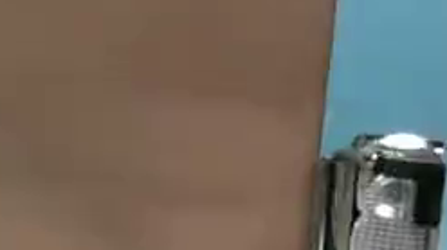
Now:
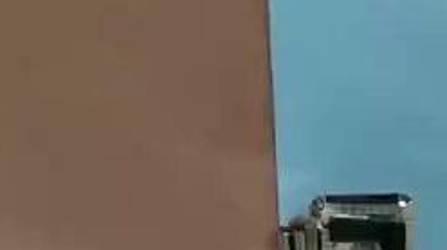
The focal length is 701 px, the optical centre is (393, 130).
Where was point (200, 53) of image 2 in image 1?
[149, 2]
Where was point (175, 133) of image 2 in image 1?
[123, 79]
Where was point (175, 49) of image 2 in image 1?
out of view
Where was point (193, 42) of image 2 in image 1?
out of view
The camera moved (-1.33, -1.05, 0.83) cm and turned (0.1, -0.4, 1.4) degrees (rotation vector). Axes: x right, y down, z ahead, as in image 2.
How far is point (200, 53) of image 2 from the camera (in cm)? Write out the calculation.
Same point in image 1: (149, 2)
Lens distortion: small
Without the rotation = (149, 2) rotated by (-0.1, 0.4, -1.4) degrees = (152, 9)
Shift in x = 152 - 200 = -48 px
Pixels from centre = 152 - 393 = -241 px
Depth = (focal length · move right - pixels from centre · move ahead) / shift = (701 · (-1.33) - (-241) · 0.83) / (-48) = (-932.33 - (-200.03)) / (-48) = -732.3 / (-48) = 15.3 cm
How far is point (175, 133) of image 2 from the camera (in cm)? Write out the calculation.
Same point in image 1: (123, 79)
Lens distortion: small
Without the rotation = (123, 79) rotated by (-0.1, 0.4, -1.4) degrees = (127, 87)
Shift in x = 127 - 175 = -48 px
Pixels from centre = 127 - 393 = -266 px
Depth = (focal length · move right - pixels from centre · move ahead) / shift = (701 · (-1.33) - (-266) · 0.83) / (-48) = (-932.33 - (-220.78)) / (-48) = -711.55 / (-48) = 14.8 cm
